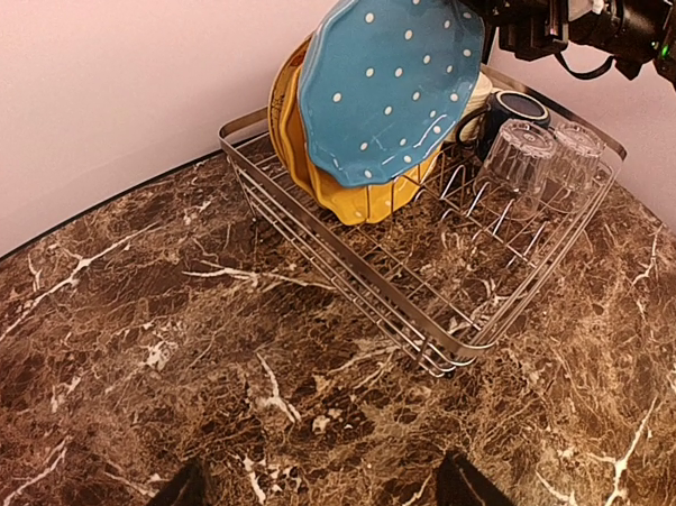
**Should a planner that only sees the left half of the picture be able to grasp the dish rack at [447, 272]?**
no

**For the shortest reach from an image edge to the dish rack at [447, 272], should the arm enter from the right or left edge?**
right

